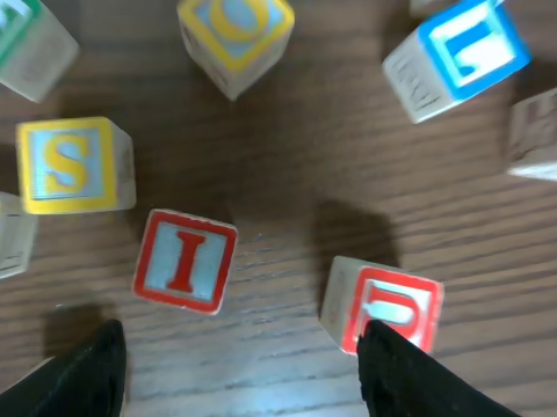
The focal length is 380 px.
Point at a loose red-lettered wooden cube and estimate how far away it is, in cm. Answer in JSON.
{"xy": [393, 307], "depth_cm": 12.6}
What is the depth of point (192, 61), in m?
0.154
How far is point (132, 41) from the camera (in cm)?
15.3
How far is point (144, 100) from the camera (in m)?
0.153
